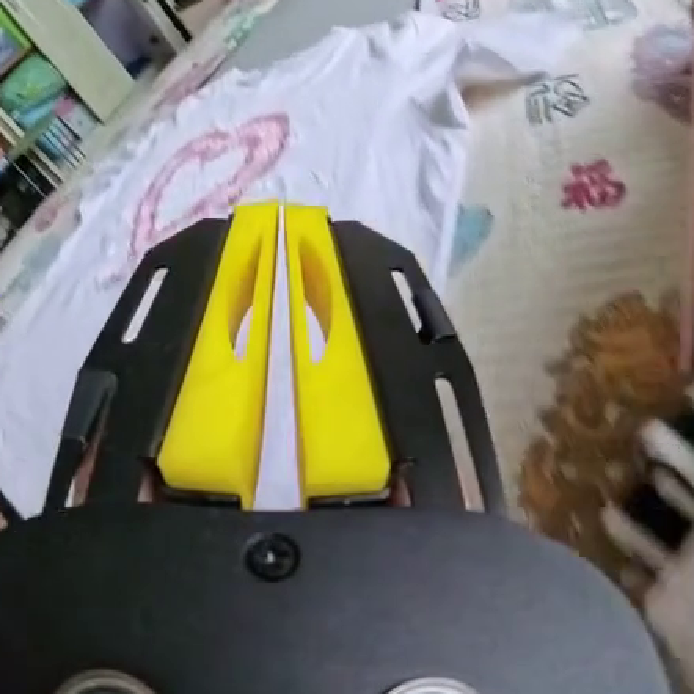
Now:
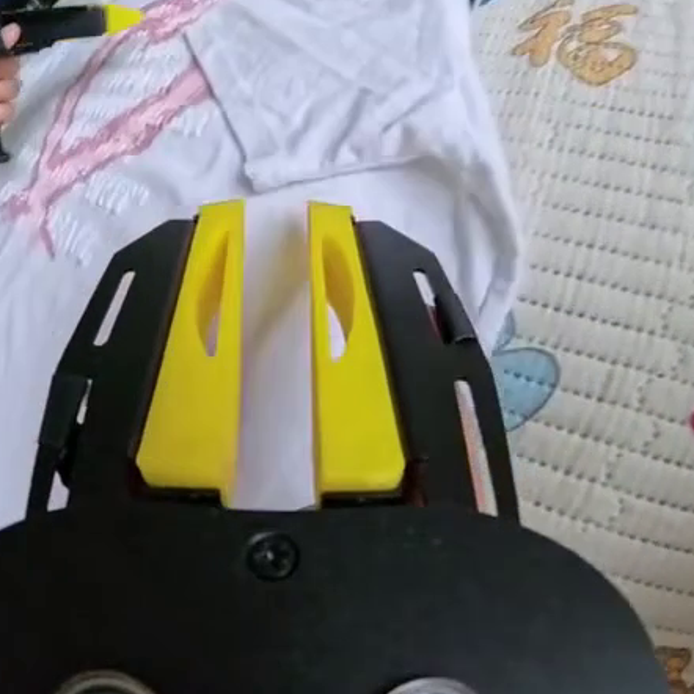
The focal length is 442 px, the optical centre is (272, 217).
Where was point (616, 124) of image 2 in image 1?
[477, 124]
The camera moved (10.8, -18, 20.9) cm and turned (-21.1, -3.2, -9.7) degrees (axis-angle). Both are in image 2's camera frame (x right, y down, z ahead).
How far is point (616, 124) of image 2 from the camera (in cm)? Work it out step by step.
Match in image 1: (477, 124)
Lens distortion: too large to triangulate
Depth by eye ≈ 20.0 cm
